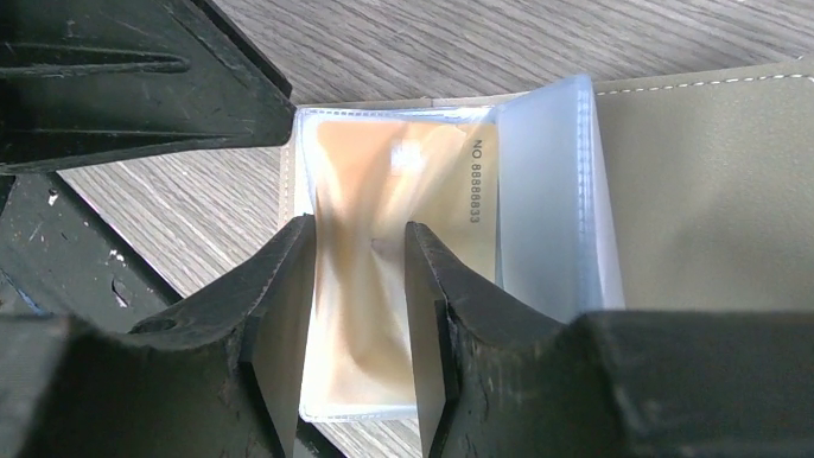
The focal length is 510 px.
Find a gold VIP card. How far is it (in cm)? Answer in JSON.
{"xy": [399, 172], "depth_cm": 15.3}
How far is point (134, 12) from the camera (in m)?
0.117
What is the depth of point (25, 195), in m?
0.271
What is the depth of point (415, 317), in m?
0.110
